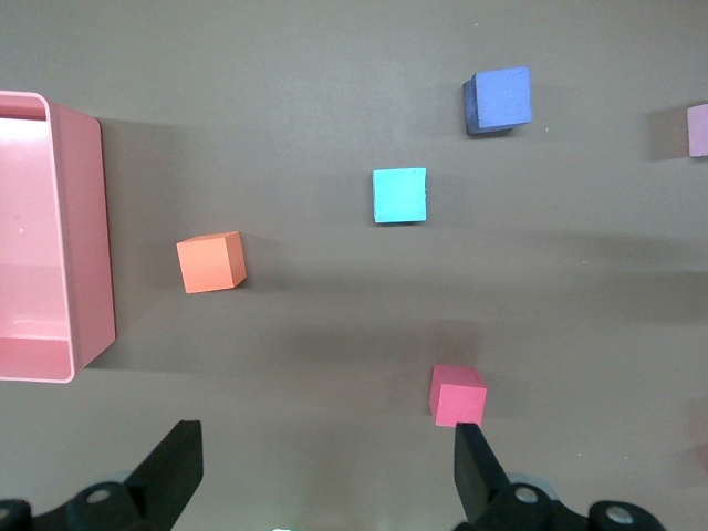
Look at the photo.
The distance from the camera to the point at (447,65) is 20.3 inches.
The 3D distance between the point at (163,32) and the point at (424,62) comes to 12.5 inches.
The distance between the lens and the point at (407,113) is 20.8 inches.
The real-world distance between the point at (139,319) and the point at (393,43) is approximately 19.2 inches.
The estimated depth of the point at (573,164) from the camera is 21.1 inches.
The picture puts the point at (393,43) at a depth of 20.1 inches.
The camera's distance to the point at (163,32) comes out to 20.2 inches.
